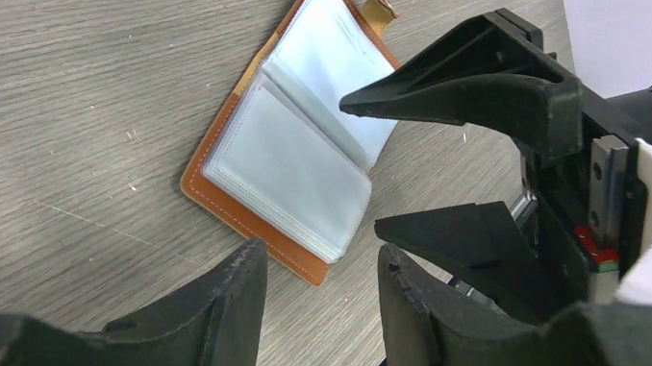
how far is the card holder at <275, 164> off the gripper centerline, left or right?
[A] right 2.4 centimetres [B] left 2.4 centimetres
[B]
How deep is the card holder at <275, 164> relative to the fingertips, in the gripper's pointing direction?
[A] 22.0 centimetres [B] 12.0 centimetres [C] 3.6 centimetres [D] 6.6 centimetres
[D]
